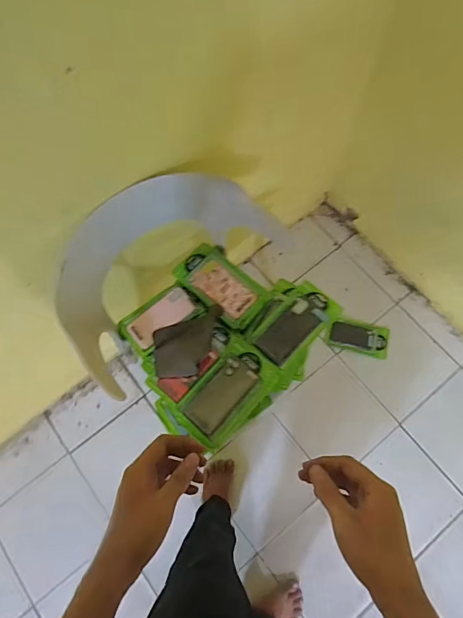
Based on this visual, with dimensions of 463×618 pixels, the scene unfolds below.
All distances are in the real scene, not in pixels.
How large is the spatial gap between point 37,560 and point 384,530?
1.241 meters

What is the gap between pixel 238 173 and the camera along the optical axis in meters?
1.098

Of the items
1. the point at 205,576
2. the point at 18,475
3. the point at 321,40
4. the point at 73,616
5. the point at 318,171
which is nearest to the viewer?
the point at 73,616

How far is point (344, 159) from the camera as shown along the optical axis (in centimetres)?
137.6

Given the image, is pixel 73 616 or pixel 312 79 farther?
pixel 312 79

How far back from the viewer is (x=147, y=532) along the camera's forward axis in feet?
1.199

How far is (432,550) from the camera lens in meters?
1.206

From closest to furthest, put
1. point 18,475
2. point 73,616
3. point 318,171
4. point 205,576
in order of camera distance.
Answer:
point 73,616 < point 205,576 < point 18,475 < point 318,171

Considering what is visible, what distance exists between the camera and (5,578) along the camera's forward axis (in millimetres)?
1195

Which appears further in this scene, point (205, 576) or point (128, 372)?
point (128, 372)

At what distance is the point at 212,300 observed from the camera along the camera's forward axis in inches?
36.69

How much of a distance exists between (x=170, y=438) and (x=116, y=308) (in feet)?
2.217

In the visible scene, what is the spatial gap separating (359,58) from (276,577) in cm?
146.4

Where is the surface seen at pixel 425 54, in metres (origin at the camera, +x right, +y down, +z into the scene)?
(0.478, -0.627, 1.017)

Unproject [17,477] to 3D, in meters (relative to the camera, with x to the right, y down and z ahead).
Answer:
(-0.664, 0.521, 1.280)

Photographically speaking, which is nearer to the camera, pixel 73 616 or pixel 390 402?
pixel 73 616

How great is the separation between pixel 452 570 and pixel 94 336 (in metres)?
1.195

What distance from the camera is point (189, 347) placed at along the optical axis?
912 mm

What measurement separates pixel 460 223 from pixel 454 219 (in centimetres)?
2.0

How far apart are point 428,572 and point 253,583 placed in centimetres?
50.9

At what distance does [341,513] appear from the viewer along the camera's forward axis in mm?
359

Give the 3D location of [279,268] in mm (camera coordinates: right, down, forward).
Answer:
(180, -150, 1530)

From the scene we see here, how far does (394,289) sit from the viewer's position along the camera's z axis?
146.4cm
